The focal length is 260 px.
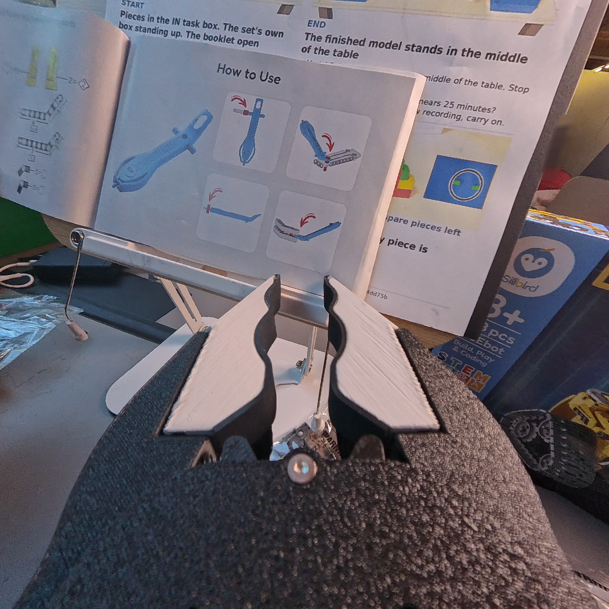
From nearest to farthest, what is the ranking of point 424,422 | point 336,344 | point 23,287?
point 424,422, point 336,344, point 23,287

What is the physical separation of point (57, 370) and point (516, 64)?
0.44 m

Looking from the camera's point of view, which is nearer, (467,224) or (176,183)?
(467,224)

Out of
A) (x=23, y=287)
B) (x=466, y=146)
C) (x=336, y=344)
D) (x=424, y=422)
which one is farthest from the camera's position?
(x=23, y=287)

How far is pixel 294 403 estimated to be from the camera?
28.0 centimetres

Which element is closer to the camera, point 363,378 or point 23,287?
point 363,378

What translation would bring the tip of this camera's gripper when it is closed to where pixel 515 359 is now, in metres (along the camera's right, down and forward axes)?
(0.180, 0.062, 0.065)

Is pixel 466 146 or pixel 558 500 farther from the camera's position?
pixel 558 500

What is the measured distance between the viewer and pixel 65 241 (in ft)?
0.67

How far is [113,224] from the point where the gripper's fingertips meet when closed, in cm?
13.9

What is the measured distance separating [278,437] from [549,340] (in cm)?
24.3

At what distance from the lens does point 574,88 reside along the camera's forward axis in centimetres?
12.5

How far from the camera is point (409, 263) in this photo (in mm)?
146

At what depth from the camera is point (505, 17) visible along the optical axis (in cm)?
12.8

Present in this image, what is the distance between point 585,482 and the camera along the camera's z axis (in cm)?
22.2

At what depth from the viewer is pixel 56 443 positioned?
0.22 metres

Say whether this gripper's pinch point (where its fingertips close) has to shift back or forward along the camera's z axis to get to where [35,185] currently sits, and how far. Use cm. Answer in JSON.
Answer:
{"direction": "forward", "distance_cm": 2.6}

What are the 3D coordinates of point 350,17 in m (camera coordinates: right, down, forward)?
(0.025, -0.158, 0.141)

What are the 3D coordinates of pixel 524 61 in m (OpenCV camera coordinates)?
(0.110, -0.121, 0.127)

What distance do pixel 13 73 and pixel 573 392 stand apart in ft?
1.54

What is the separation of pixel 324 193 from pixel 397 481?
13.8 cm

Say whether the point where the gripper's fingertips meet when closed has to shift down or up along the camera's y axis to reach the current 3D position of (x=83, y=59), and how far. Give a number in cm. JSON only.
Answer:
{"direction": "up", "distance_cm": 14.0}

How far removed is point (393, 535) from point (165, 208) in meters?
0.19

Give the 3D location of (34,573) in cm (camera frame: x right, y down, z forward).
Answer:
(-16.7, 16.6, 15.8)

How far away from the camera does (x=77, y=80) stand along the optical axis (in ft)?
0.54

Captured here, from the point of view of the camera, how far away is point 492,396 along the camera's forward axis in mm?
243

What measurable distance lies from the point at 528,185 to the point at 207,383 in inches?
6.97
